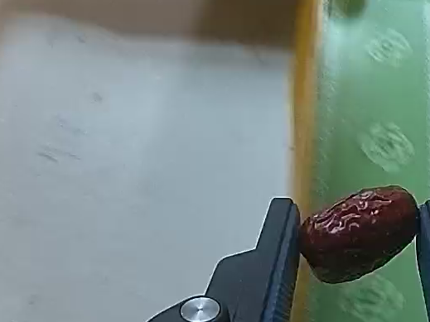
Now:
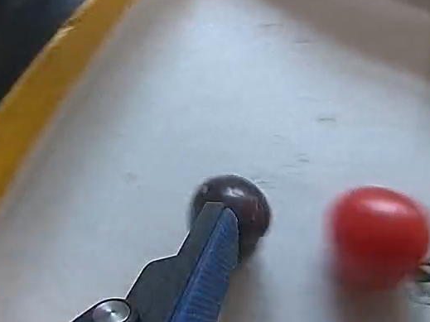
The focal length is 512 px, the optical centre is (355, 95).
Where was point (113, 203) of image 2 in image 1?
out of view
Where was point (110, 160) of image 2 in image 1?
out of view
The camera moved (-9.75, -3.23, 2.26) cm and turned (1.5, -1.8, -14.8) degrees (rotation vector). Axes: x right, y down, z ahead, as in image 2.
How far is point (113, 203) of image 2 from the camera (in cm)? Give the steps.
Match in image 1: out of view, so can't triangulate
Estimated depth ≈ 15.6 cm
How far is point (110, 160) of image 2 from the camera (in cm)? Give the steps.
Match in image 1: out of view, so can't triangulate
Estimated depth ≈ 16.4 cm
